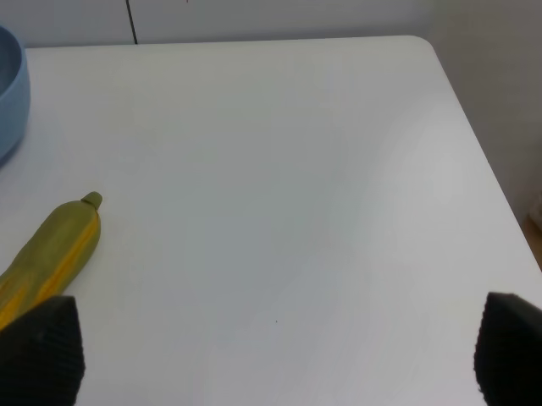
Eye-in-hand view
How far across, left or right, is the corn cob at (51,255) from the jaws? Left 176 millimetres.
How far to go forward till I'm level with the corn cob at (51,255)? ~263 millimetres.
